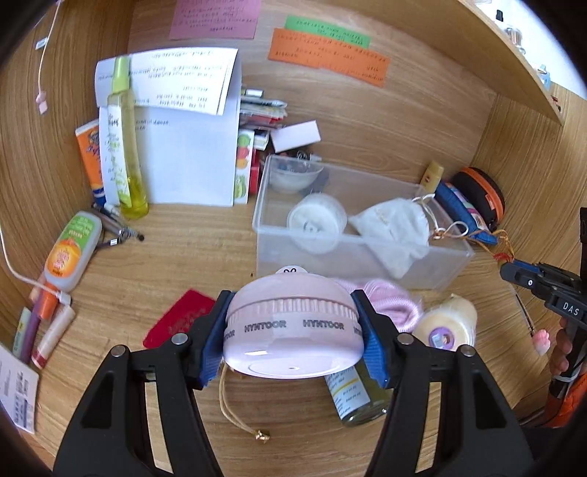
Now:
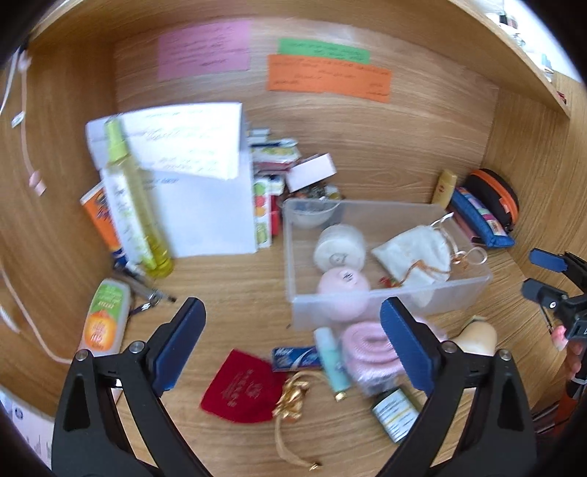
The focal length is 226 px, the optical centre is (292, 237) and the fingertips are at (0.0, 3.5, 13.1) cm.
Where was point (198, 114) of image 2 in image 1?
[199, 56]
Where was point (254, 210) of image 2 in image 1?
[236, 160]
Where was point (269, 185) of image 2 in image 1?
[254, 138]
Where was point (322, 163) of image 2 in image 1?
[310, 128]
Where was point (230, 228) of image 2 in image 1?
[210, 176]
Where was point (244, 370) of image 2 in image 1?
[196, 309]
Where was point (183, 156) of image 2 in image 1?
[178, 93]
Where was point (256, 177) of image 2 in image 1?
[243, 128]
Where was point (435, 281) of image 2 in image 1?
[411, 253]
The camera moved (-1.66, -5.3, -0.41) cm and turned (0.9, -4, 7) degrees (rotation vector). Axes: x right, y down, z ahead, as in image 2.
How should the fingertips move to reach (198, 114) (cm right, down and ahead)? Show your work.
Match in image 1: (199, 56)
Lens distortion: too large to triangulate
Depth: about 16.4 cm
Right of the camera: about -8.3 cm
Down from the camera: about -10.7 cm
From the fingertips = (right, down, depth) - fingertips = (-8.3, -10.7, 16.4) - (0.0, 3.5, 13.1) = (-8.3, -14.2, 3.3) cm
Is that point where the fingertips would close? no
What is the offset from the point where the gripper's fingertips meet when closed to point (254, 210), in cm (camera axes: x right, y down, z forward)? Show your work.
Match in image 1: (236, 160)
Lens distortion: too large to triangulate
Depth: about 29.6 cm
Right of the camera = (x - centre x) * depth / focal length = (254 - 292) * 29.6 / 226 = -5.0 cm
Down from the camera = (y - centre y) * depth / focal length = (210 - 237) * 29.6 / 226 = -3.5 cm
From the fingertips = (right, down, depth) - fingertips = (-5.0, -3.5, 29.6) - (0.0, 3.5, 13.1) = (-5.0, -7.0, 16.5) cm
Is that point where the fingertips would close? no
